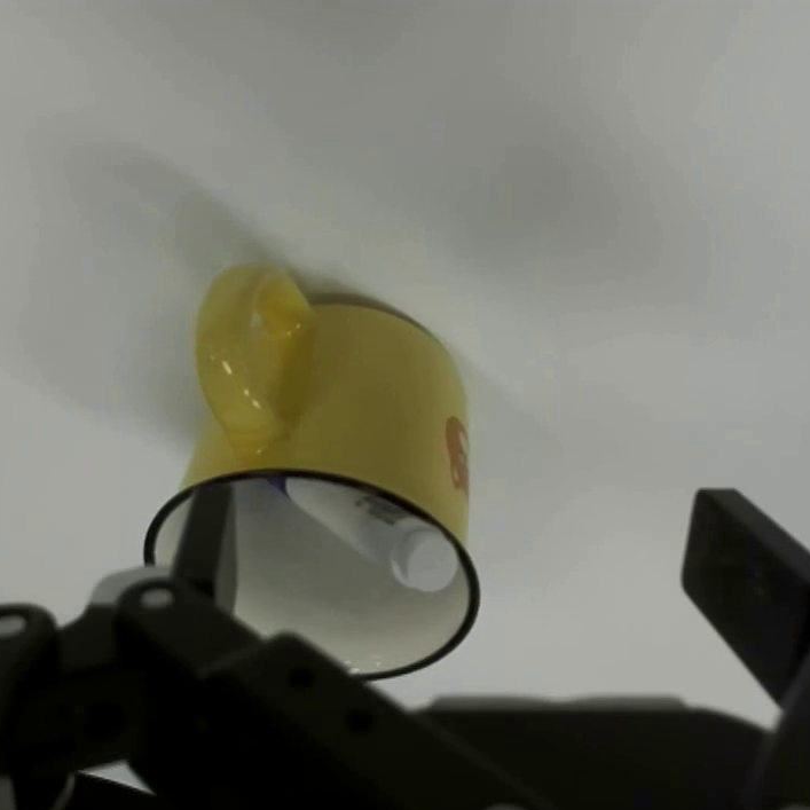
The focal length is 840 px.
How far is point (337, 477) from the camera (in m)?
0.208
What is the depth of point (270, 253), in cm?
26.8
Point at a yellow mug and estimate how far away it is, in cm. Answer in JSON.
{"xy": [331, 442], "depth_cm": 21.6}
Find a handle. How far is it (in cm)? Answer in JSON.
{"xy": [250, 370], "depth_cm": 21.7}
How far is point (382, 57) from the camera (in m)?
0.220
